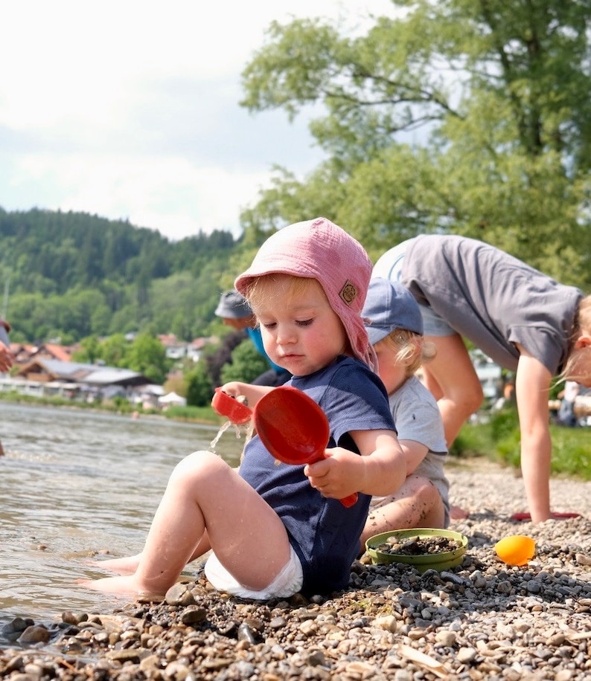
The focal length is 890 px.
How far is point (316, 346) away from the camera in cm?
258

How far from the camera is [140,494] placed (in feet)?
17.9

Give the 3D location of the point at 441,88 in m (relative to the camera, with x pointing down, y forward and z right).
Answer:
(-5.71, 20.22, 3.31)

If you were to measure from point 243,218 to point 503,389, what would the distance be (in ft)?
25.5

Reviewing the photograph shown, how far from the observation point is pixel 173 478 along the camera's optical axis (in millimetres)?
2426

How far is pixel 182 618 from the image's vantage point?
2.16 meters

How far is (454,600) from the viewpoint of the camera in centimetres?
252

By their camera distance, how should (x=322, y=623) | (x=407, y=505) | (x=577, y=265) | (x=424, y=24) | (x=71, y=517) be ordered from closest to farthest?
(x=322, y=623) → (x=407, y=505) → (x=71, y=517) → (x=577, y=265) → (x=424, y=24)

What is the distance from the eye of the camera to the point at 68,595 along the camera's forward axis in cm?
263

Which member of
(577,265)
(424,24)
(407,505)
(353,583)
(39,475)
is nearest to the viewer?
(353,583)

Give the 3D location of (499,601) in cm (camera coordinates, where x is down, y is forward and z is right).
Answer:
(75, 255, 58)

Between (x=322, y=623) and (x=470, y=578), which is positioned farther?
(x=470, y=578)

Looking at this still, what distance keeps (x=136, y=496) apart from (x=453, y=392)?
6.54 feet

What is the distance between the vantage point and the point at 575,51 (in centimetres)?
1828

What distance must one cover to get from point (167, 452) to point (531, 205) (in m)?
9.04

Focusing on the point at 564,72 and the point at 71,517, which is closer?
the point at 71,517

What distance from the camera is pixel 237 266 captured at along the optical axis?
66.6 ft

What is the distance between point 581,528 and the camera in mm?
3949

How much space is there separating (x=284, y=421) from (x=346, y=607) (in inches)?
24.1

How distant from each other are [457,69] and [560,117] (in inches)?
120

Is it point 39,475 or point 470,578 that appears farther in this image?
point 39,475

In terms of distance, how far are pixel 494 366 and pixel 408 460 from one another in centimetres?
5978

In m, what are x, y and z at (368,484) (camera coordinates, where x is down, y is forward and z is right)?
(0.36, 2.23, 0.18)
